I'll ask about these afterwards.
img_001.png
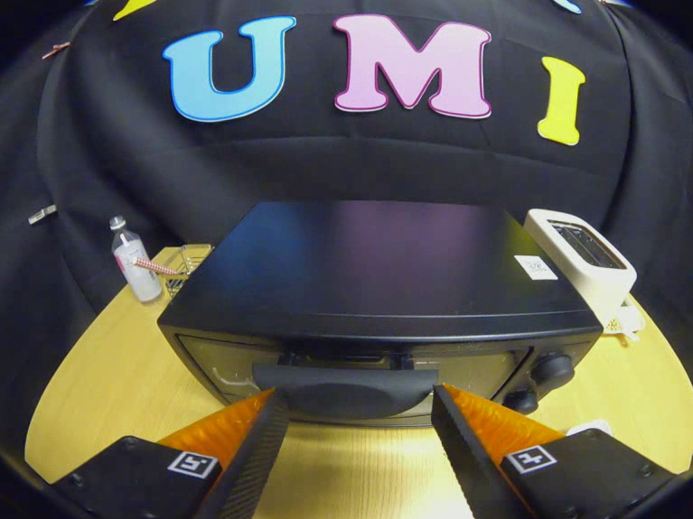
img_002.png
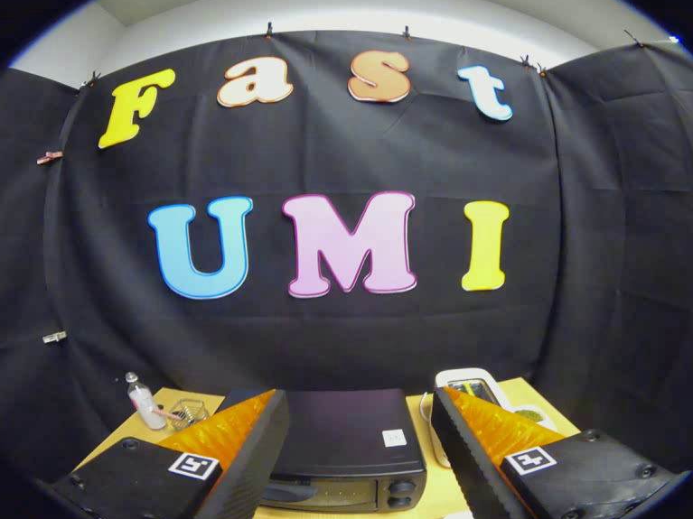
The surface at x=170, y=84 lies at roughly 68 cm from the camera.
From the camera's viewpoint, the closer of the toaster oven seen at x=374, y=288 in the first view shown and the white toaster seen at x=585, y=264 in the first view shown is the toaster oven.
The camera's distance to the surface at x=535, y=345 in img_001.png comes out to 16 cm.
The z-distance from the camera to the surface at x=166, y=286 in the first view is 48 cm.
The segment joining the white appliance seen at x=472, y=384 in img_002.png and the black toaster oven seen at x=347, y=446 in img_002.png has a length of 31 cm.
